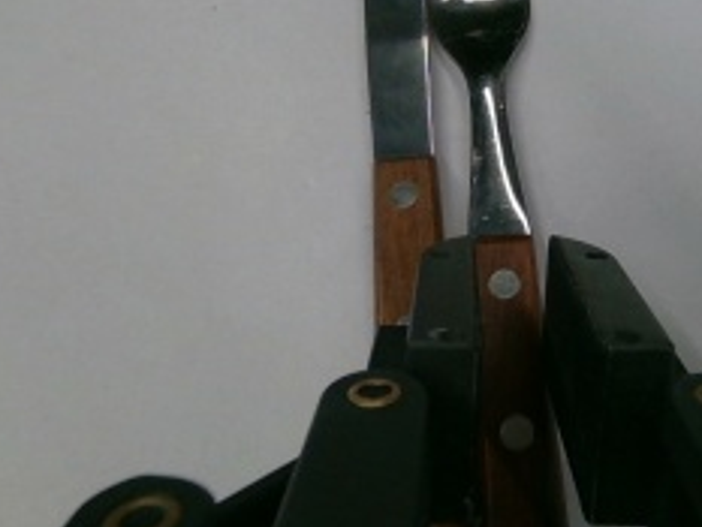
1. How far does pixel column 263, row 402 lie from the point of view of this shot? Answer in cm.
approximately 13.1 cm
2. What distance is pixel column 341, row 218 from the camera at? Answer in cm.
approximately 14.0 cm
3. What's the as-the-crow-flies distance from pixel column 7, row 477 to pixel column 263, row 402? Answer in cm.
approximately 5.1 cm
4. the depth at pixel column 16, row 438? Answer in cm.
approximately 13.9 cm
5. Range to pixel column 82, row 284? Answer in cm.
approximately 14.7 cm
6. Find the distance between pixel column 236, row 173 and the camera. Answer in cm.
approximately 14.8 cm
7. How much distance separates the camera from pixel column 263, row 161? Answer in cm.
approximately 14.8 cm
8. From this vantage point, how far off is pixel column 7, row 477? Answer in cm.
approximately 13.7 cm
